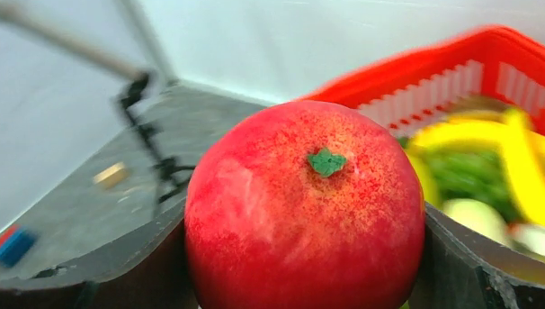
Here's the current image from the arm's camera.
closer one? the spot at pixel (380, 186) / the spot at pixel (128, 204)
the spot at pixel (380, 186)
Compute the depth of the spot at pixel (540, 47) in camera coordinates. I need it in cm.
37.3 centimeters
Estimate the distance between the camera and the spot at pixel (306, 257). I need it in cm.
8.8 centimeters
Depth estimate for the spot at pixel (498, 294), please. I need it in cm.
6.5 centimeters
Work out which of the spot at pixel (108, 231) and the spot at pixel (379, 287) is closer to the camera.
the spot at pixel (379, 287)
